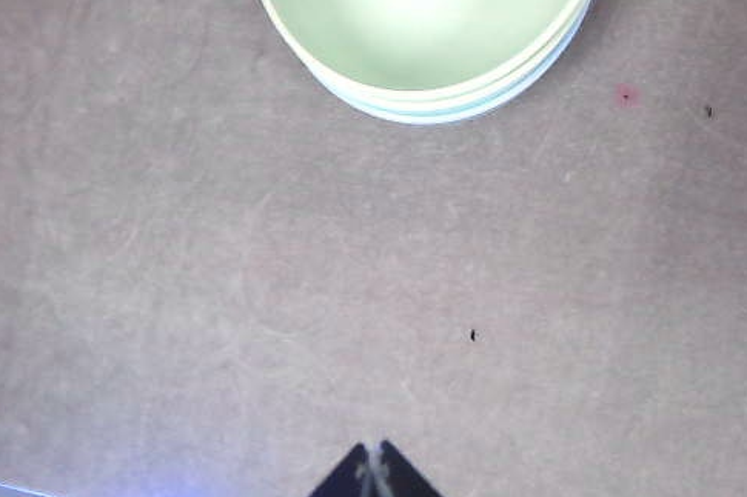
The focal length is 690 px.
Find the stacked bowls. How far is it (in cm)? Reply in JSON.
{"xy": [427, 30], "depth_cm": 33.7}
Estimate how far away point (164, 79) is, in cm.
37.3
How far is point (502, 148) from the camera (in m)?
0.34
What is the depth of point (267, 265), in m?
0.36
